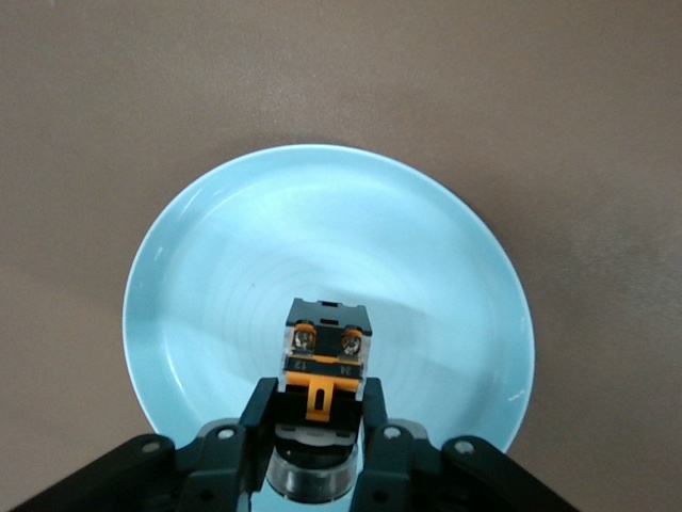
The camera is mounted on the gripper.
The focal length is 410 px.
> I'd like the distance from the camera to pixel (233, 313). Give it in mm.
198
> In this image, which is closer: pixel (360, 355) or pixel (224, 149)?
pixel (360, 355)
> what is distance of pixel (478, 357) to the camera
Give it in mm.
181
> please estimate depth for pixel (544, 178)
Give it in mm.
173
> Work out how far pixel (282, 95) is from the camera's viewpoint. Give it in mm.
181
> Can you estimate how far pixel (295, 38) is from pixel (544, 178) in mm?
121
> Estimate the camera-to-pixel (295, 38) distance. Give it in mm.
175
